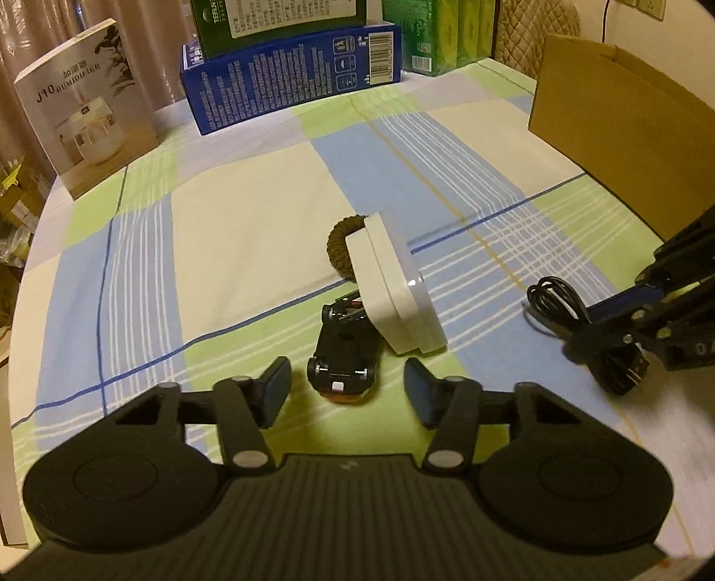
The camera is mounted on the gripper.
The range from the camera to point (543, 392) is 0.082 m.
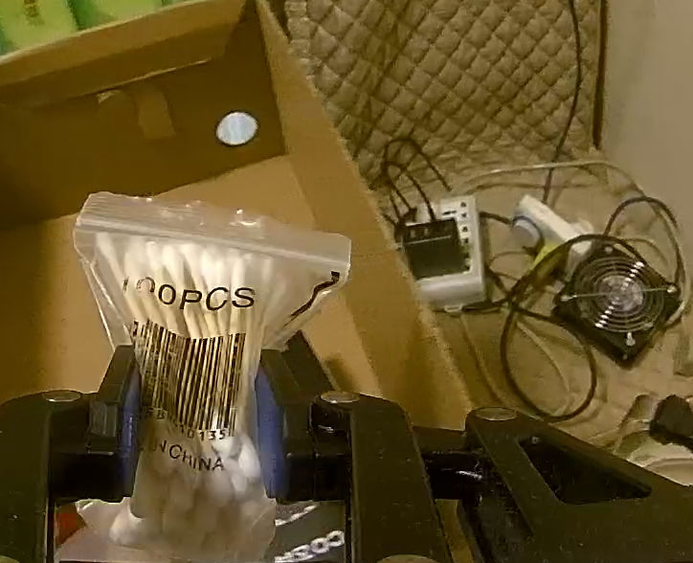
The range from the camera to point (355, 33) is 0.735 m.
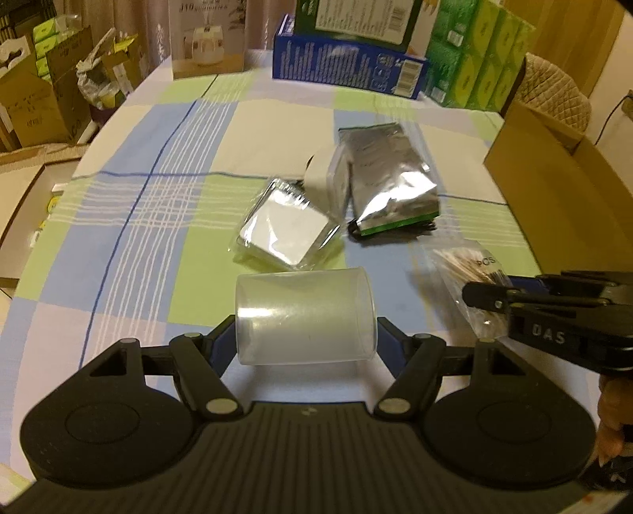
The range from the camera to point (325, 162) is 0.253 m.
